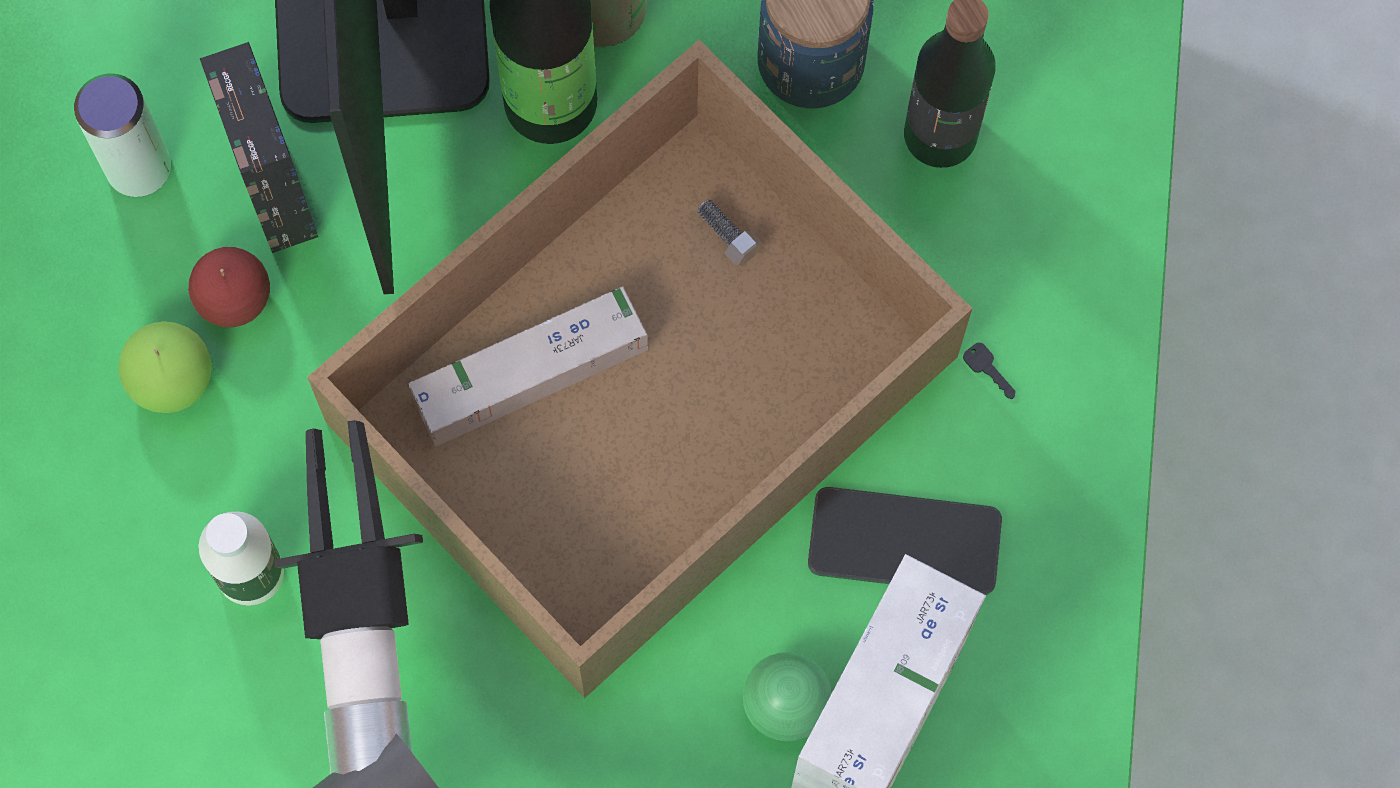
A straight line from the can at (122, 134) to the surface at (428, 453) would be 34 cm long.
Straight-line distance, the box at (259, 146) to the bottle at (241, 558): 31 cm.
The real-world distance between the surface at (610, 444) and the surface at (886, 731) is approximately 39 cm.
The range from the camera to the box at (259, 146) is 215 cm.
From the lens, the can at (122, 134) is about 220 cm away.
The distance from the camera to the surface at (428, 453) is 226 cm.
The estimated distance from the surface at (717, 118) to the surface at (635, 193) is 9 cm.
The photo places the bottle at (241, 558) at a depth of 213 cm.
